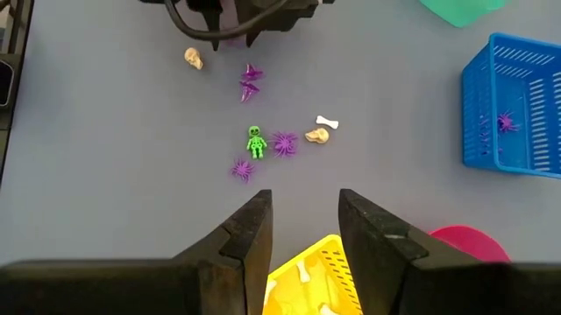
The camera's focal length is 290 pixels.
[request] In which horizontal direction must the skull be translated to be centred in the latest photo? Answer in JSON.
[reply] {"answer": "right"}
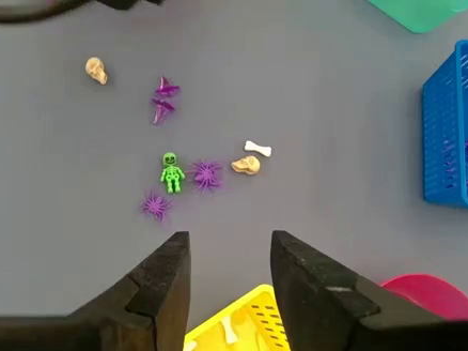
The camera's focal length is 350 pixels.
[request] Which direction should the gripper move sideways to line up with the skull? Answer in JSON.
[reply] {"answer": "left"}
